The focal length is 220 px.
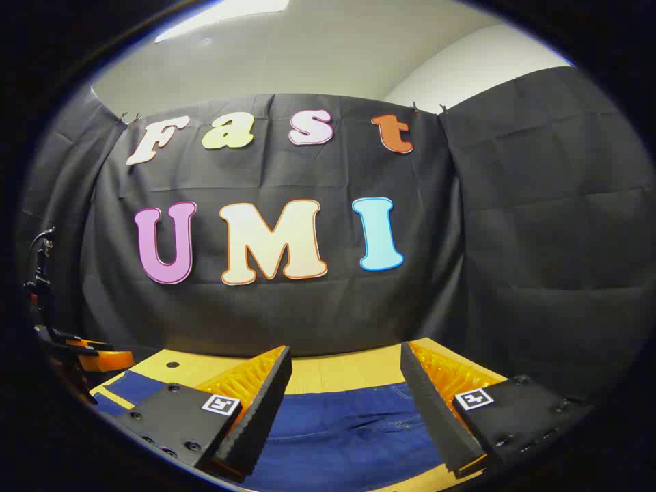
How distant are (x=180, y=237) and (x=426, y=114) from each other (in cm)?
150.1

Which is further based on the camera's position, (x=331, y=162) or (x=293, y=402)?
(x=331, y=162)

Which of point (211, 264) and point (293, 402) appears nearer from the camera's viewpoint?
point (293, 402)

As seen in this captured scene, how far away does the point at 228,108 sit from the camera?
789mm

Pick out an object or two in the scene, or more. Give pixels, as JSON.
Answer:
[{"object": "jeans", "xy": [345, 427]}]

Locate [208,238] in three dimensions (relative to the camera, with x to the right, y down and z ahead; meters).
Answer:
(-0.457, -0.036, 0.748)

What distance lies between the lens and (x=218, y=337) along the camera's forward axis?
735 millimetres

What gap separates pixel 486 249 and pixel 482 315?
1.156 feet

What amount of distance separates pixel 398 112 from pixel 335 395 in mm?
1431

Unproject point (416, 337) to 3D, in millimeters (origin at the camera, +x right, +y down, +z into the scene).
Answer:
(417, 496, 907)

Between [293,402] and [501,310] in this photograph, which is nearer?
[293,402]

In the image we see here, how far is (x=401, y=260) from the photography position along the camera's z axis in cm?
88.6

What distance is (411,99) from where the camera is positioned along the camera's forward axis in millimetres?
1300

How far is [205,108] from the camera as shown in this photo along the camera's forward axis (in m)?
0.772

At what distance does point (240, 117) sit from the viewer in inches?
31.41

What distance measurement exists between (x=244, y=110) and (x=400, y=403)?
4.488 ft

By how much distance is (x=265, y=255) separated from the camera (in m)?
0.784

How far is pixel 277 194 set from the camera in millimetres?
806
